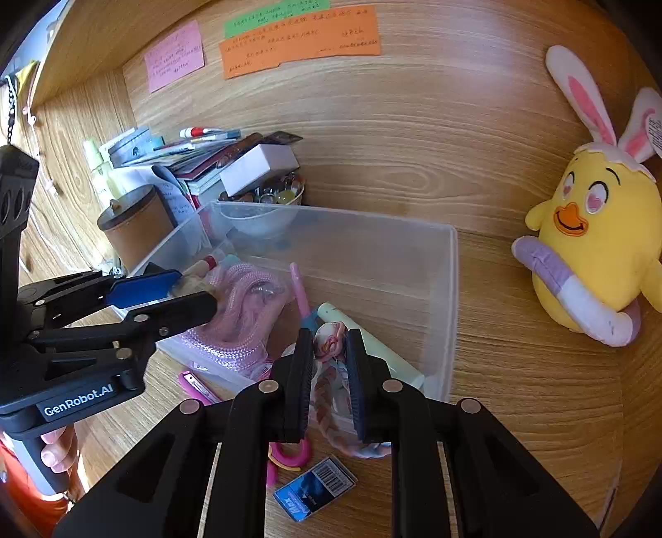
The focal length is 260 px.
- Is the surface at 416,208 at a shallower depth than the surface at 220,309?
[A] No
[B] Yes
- [A] No
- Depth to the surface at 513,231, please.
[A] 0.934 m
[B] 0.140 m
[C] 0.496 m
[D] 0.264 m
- [D] 0.264 m
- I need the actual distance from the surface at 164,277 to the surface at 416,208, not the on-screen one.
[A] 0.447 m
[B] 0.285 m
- [B] 0.285 m
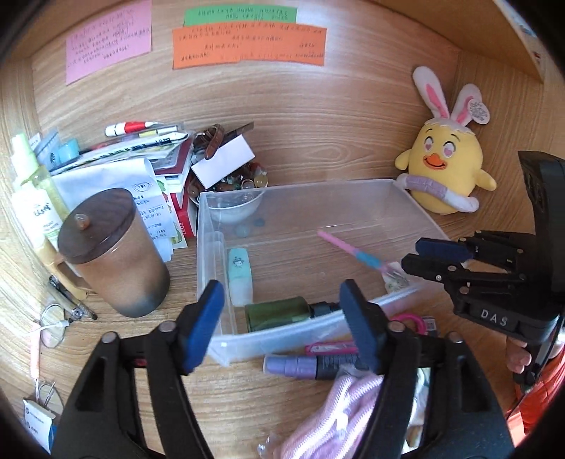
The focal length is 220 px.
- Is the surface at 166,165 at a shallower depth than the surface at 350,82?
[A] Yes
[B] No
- [A] Yes
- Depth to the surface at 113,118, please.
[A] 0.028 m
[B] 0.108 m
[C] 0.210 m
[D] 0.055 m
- [C] 0.210 m
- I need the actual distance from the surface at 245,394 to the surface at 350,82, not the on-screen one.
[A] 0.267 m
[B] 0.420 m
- [B] 0.420 m
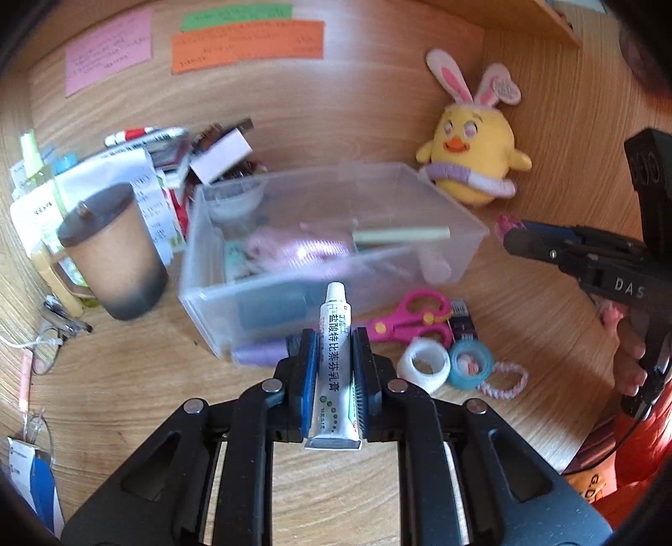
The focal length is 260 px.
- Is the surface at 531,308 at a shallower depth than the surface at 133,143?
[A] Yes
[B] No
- [B] No
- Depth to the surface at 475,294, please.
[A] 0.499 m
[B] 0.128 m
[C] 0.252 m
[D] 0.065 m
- [C] 0.252 m
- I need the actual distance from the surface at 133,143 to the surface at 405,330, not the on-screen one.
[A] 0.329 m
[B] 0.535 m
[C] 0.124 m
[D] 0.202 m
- [A] 0.329 m
